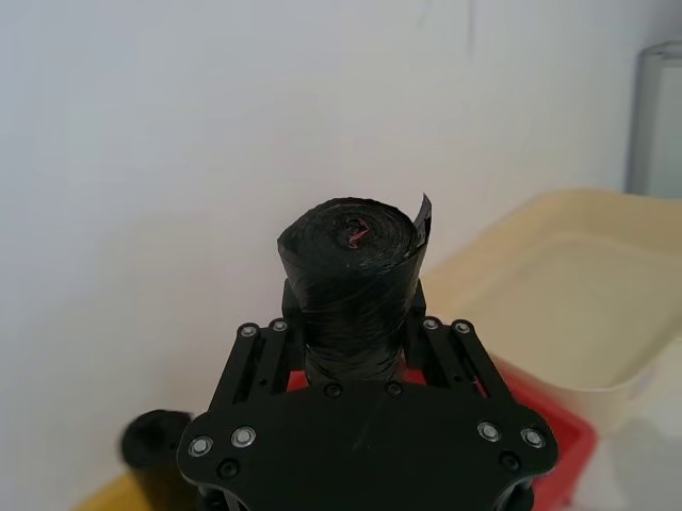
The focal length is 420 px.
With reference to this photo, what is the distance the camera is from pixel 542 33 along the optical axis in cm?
59.7

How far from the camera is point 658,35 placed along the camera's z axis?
0.85m

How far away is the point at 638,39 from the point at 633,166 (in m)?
0.26

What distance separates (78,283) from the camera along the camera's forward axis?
0.963 ft

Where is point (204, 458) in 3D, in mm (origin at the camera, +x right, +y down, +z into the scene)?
(-33, 48, 100)

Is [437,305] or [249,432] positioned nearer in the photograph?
[249,432]

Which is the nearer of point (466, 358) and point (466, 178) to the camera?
point (466, 358)

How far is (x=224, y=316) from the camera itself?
14.63 inches

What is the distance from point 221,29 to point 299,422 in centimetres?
32.1

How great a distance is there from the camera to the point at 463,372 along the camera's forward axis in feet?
0.46

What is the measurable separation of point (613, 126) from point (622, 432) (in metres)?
0.70

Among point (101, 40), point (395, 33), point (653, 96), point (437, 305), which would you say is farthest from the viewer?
point (653, 96)

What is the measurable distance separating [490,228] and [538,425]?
55.5 cm

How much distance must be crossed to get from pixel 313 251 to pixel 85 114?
229 mm

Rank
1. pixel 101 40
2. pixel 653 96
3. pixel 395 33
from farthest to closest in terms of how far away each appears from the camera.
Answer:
pixel 653 96
pixel 395 33
pixel 101 40

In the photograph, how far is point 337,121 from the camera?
413 mm

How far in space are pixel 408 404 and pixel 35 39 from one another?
30.4 centimetres

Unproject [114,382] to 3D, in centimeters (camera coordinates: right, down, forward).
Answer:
(-17.3, 9.7, 32.0)

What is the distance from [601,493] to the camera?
338mm

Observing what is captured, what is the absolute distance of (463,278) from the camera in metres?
0.58

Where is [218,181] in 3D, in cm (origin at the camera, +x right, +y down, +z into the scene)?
(-10.0, -6.3, 34.7)

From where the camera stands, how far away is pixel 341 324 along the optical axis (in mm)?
153

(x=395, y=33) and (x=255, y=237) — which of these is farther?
(x=395, y=33)
